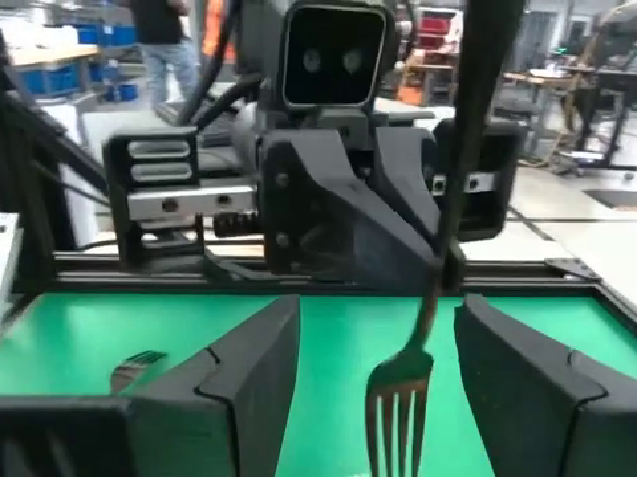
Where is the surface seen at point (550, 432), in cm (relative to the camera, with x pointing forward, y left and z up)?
(6.4, -3.6, -3.0)

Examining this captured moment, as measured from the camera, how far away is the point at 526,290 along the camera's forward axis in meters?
0.57

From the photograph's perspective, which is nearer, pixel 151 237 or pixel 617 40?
pixel 151 237

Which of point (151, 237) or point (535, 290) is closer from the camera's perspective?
point (151, 237)

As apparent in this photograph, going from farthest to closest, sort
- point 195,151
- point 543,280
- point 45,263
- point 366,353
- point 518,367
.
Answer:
point 543,280 > point 45,263 > point 366,353 > point 195,151 > point 518,367

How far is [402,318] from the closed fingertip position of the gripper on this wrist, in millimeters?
427

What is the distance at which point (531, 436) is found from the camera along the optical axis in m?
0.07

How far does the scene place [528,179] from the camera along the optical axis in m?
3.88

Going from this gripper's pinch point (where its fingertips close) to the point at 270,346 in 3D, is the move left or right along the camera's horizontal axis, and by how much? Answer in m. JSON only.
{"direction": "left", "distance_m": 0.024}

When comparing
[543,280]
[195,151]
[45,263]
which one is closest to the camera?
[195,151]

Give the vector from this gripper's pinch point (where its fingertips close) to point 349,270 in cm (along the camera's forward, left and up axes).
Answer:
(4.9, 0.4, 0.7)

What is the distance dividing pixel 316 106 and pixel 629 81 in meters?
4.56

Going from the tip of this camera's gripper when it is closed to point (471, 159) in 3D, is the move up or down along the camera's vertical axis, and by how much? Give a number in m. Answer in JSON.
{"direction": "up", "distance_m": 0.039}

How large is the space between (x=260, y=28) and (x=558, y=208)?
355.1cm

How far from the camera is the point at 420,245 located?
0.13 meters

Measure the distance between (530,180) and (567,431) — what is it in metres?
4.26

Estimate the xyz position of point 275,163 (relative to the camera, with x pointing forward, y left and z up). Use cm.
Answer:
(16.3, 1.6, 2.8)

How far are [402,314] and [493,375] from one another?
45.7 cm

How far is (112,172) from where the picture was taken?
0.512 ft

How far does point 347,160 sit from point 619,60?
4.61m

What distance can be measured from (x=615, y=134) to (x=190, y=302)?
4.56 m

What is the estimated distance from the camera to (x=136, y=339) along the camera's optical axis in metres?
0.47

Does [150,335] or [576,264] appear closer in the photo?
[150,335]

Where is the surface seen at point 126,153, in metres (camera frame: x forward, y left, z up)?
(0.165, 0.072, 0.032)

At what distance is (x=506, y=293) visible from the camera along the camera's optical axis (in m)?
0.57

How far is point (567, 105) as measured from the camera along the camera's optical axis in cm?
395.8

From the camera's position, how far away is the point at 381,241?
0.459 ft
